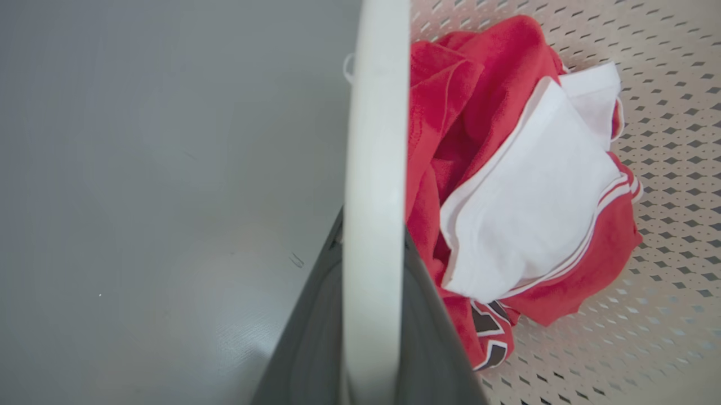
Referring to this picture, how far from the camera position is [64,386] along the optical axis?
0.18 meters

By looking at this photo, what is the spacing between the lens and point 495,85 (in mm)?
135
